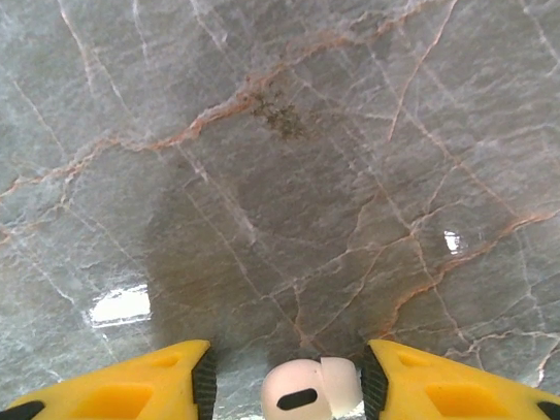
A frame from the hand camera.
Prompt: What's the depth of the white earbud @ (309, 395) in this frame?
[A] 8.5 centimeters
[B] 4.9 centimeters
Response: [A] 8.5 centimeters

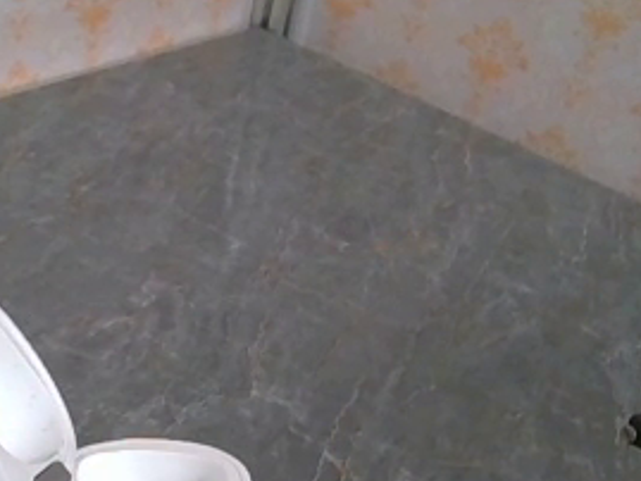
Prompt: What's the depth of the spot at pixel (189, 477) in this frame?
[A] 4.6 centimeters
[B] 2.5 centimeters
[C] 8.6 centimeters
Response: [C] 8.6 centimeters

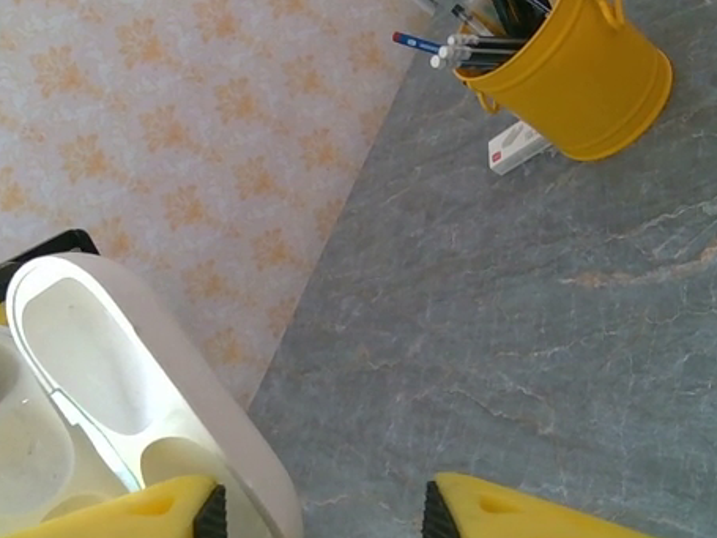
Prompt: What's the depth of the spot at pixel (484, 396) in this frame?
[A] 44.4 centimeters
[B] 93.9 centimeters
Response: [A] 44.4 centimeters

